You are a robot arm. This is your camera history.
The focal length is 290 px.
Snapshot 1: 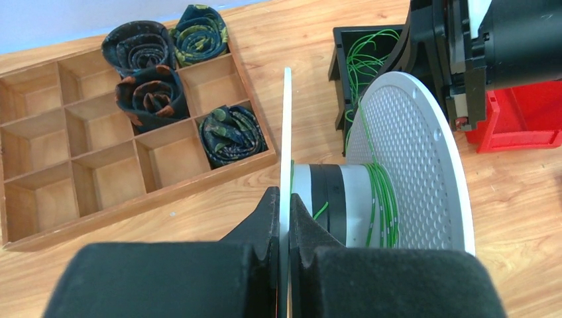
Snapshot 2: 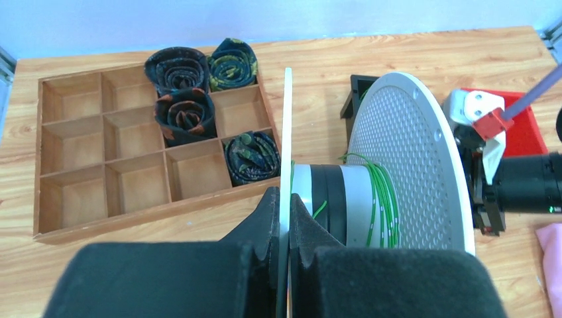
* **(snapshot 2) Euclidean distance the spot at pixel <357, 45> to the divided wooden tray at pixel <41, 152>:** 58.9 cm
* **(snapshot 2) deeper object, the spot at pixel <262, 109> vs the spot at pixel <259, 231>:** the spot at pixel <262, 109>
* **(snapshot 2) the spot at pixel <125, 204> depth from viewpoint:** 43.0 cm
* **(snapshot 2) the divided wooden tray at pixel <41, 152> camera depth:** 40.5 cm
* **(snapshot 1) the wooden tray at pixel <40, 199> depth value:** 39.9 cm
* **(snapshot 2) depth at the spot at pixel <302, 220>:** 10.1 cm
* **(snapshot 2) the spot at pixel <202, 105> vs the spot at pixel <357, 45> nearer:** the spot at pixel <202, 105>
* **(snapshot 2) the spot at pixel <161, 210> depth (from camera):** 39.4 cm
